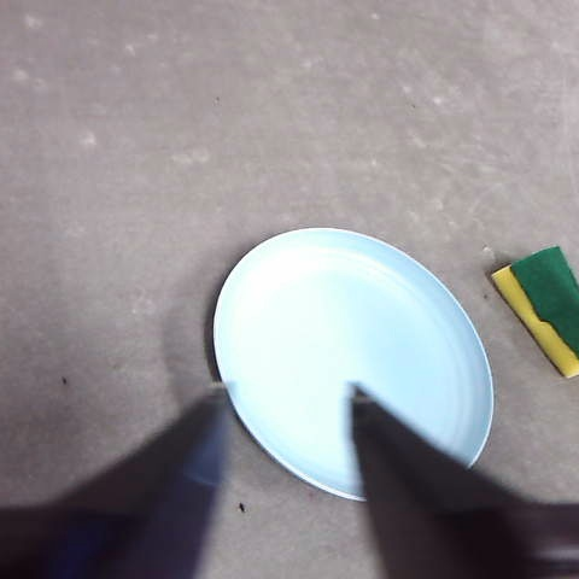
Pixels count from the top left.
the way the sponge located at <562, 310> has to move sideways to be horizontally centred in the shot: left.
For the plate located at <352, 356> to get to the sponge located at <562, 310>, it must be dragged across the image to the right.
